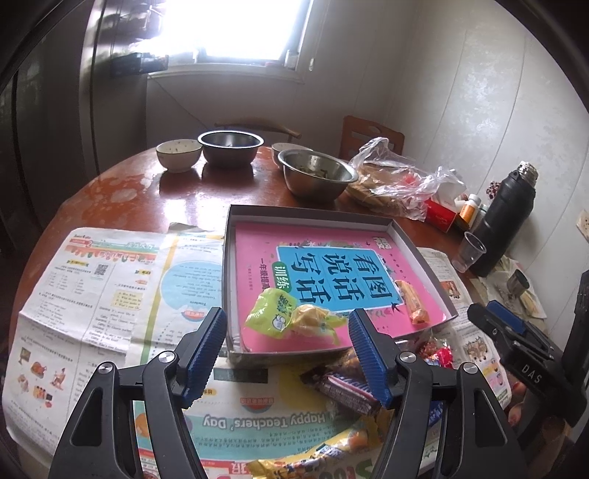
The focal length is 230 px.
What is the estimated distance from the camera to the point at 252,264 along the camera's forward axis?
28.5cm

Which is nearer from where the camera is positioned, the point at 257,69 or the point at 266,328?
the point at 266,328

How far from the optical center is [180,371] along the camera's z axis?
6.7 centimetres

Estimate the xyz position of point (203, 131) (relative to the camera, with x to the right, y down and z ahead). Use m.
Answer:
(-0.509, -0.713, 1.136)

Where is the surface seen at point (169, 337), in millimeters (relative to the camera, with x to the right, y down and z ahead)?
(-122, 86, 197)

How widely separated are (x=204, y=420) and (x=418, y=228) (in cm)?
55.6

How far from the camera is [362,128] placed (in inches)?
43.12

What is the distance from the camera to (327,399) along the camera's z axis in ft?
0.57

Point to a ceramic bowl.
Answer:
[179,155]

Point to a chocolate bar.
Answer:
[346,387]

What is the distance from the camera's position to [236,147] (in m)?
0.45

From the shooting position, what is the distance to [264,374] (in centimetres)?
19.6

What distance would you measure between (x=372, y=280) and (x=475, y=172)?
0.90 metres

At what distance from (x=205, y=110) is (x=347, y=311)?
4.283 ft

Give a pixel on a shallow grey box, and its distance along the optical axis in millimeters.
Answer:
[313, 216], 368 millimeters

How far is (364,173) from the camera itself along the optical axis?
0.47 metres

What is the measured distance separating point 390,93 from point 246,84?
3.047ft

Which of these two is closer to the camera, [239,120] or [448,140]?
[448,140]

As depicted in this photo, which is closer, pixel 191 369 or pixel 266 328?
pixel 191 369

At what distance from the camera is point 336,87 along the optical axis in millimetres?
1083

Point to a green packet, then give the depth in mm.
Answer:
[274,313], 207 mm

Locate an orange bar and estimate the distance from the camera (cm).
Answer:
[414, 300], 26.5 cm

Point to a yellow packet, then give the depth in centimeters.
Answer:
(317,321), 21.1 centimeters
